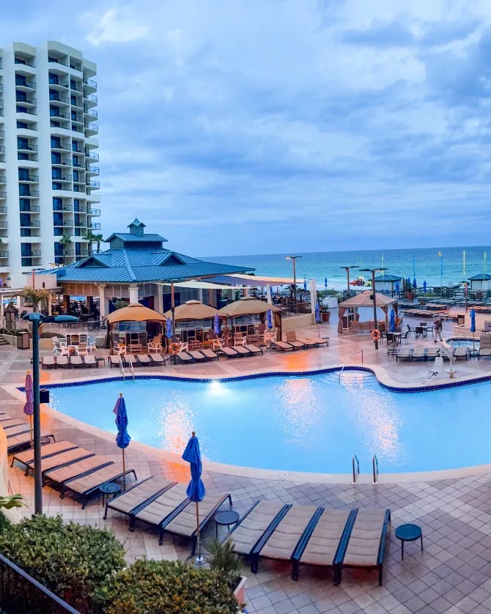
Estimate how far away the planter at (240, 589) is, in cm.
533.2
